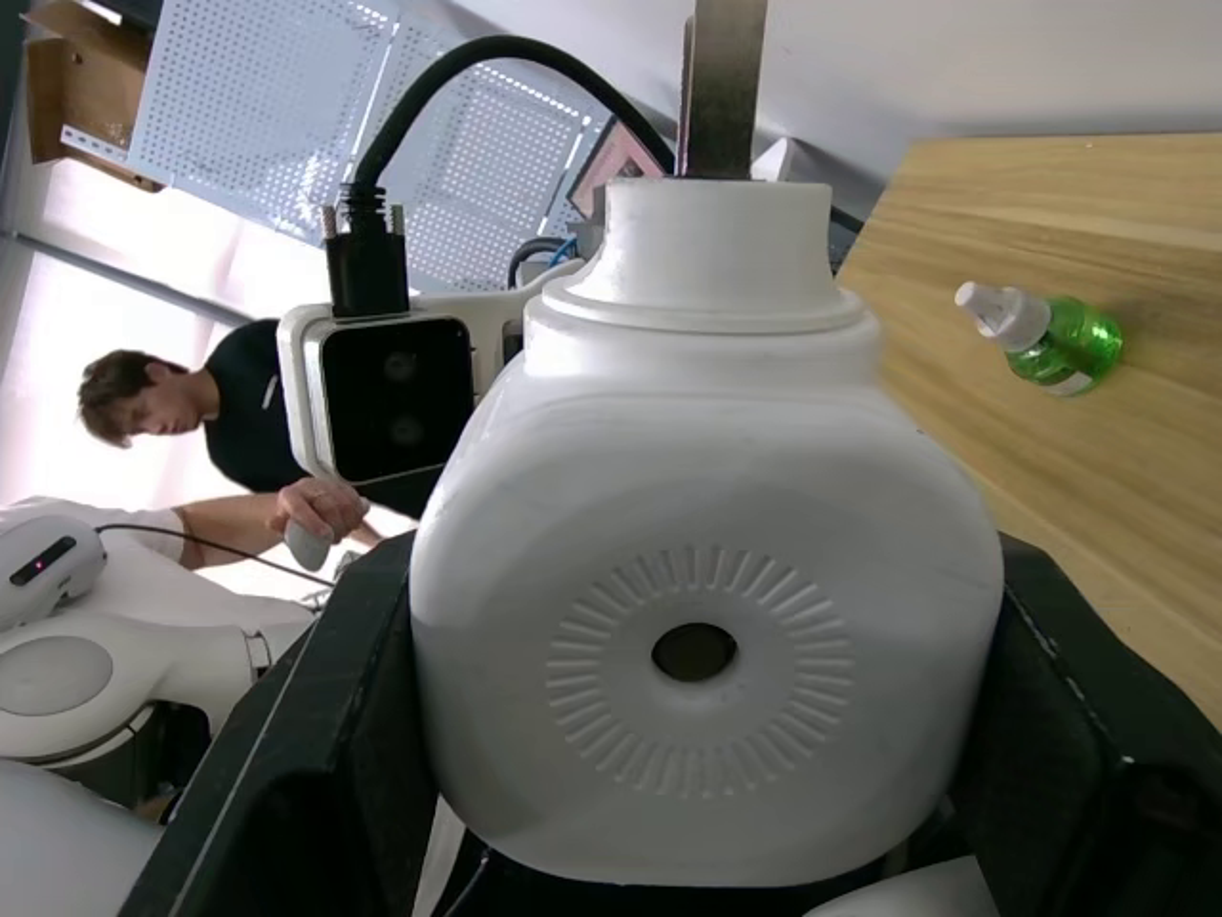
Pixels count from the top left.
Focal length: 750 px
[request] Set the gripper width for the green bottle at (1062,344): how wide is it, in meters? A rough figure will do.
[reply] Probably around 0.04m.
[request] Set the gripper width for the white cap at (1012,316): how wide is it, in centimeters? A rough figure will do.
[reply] It measures about 3cm.
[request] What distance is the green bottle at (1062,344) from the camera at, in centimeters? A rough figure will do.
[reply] 37cm.
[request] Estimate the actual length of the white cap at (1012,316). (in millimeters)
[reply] Somewhere around 47mm.
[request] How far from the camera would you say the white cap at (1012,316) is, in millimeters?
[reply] It's 376mm away.
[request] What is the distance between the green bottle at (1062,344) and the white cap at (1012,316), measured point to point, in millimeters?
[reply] Best guess: 29mm.
